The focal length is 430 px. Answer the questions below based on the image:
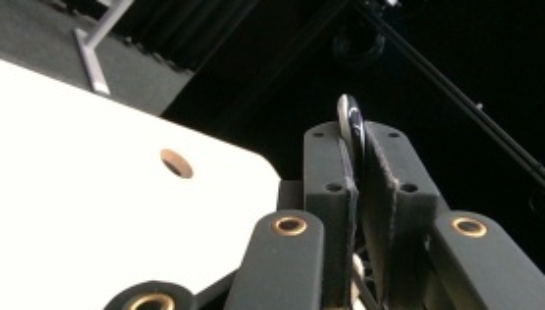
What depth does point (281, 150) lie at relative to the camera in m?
1.700

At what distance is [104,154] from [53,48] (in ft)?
5.311

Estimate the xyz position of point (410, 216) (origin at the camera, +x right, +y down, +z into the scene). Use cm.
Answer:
(2.5, 1.1, 7.6)

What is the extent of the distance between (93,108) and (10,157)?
14.1 cm

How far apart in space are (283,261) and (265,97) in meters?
1.669

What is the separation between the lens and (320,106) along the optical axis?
5.391 ft

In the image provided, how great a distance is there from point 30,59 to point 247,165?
4.380ft

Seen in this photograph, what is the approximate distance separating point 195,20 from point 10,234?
2.281m

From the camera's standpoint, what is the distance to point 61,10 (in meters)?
2.115

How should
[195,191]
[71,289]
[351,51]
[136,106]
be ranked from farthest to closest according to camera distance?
[136,106], [351,51], [195,191], [71,289]

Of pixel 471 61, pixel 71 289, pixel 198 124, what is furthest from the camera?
pixel 198 124

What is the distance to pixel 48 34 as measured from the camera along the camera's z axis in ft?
6.073

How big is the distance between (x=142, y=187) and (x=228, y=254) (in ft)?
0.370

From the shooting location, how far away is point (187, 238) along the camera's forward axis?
16.90 inches

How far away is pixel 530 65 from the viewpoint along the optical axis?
1.233 m

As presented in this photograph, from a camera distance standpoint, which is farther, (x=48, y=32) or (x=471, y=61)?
(x=48, y=32)

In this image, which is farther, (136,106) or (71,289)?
(136,106)

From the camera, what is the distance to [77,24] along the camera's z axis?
211.2 centimetres

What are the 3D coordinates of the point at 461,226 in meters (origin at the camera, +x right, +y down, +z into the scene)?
(0.032, 0.012, 0.069)

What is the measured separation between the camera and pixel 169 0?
2298 mm

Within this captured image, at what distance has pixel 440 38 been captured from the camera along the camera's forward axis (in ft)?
4.680

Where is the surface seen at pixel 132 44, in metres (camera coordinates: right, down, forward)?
(-0.777, -0.622, 2.414)

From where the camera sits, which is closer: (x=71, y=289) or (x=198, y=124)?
(x=71, y=289)
